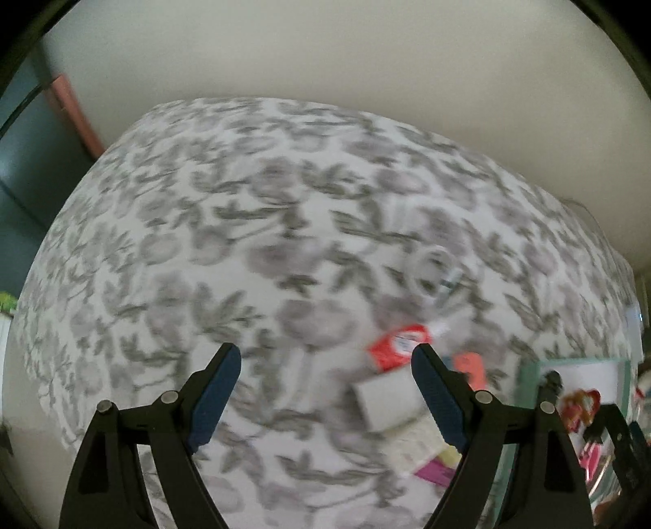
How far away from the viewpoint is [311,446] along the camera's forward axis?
6.87 inches

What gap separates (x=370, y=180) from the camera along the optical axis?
27.8 centimetres

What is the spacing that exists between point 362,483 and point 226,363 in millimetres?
168

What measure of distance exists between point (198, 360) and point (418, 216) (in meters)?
0.270

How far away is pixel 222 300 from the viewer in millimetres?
225

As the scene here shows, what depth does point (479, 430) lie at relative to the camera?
0.176 feet

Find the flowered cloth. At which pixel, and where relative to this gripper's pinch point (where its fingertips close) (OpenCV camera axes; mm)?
(243, 243), offset (-83, -72, 118)

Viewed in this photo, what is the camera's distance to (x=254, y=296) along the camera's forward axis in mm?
227

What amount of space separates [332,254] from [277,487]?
226 mm

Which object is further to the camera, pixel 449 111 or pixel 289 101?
pixel 289 101

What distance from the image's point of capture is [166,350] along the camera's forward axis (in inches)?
8.08

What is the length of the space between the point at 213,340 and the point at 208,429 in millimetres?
153

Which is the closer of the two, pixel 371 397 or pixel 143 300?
pixel 371 397

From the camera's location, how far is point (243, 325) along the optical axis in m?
0.216

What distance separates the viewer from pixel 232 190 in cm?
28.0

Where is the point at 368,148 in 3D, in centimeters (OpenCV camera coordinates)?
(5.9, -17.7, 30.2)

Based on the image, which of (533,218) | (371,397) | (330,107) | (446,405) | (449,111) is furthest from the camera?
(330,107)

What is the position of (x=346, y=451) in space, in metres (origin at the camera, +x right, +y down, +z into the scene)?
(0.019, 0.143, 0.172)
